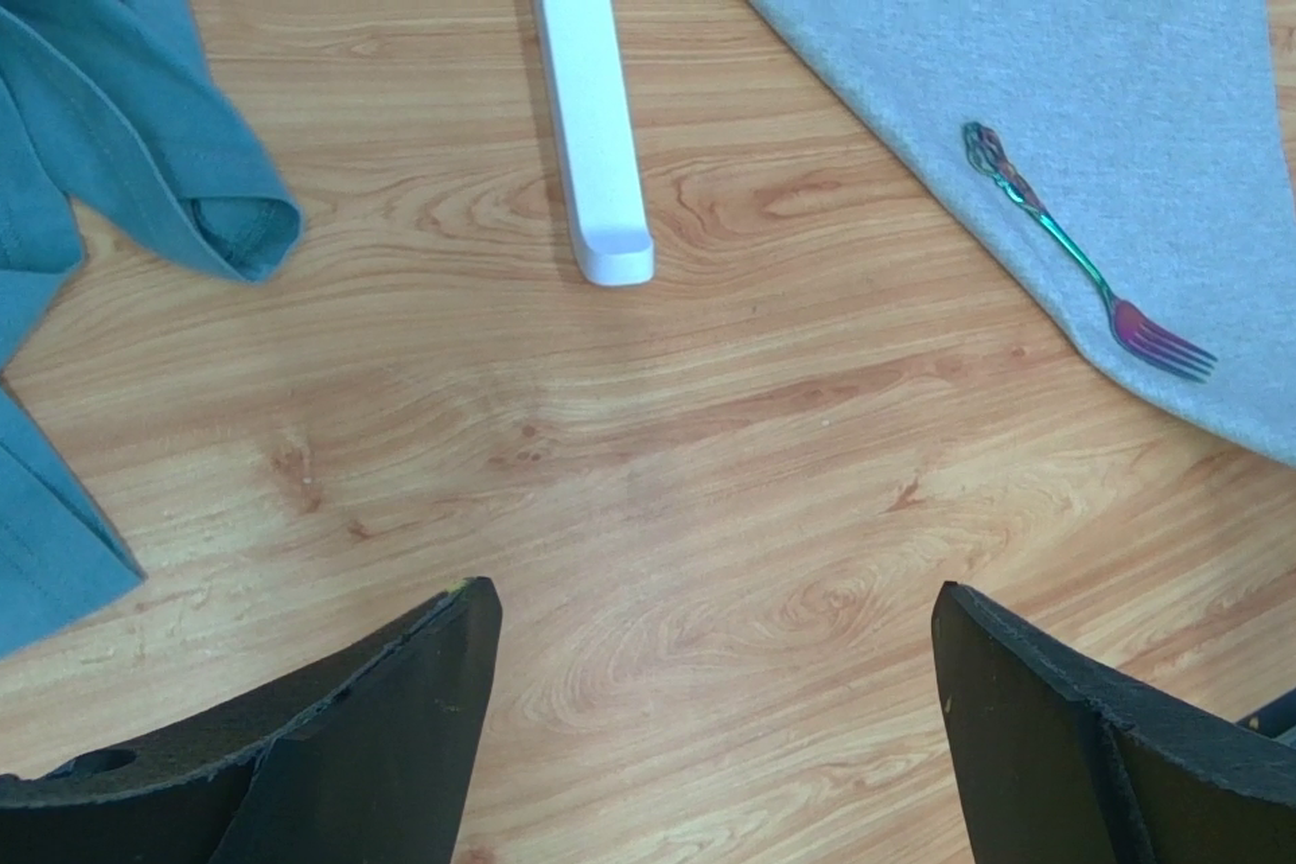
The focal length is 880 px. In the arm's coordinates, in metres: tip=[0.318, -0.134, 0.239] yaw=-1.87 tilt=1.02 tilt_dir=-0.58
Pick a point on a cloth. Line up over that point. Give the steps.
Cloth: at (27, 102)
Going straight down, the gripper lands at: (489, 579)
Gap right in the image ~ -0.158 m
Gap up in the image ~ 0.154 m
Image right, in the arm's axes = (cos(yaw), sin(yaw)) = (cos(-1.87), sin(-1.87)) = (-0.295, -0.956)
Image up, in the arm's axes = (-sin(yaw), cos(yaw)) = (0.956, -0.295)
Move = gap right * image right + gap up * image up = -0.158 * (-0.295, -0.956) + 0.154 * (0.956, -0.295) = (0.194, 0.106) m
Goal = tip + move = (0.318, -0.134) + (0.194, 0.106) = (0.512, -0.028) m
Distance to move = sqrt(0.194**2 + 0.106**2) = 0.221 m
Lined up to begin with (within 0.02 m)? 0.221 >= 0.02, so no
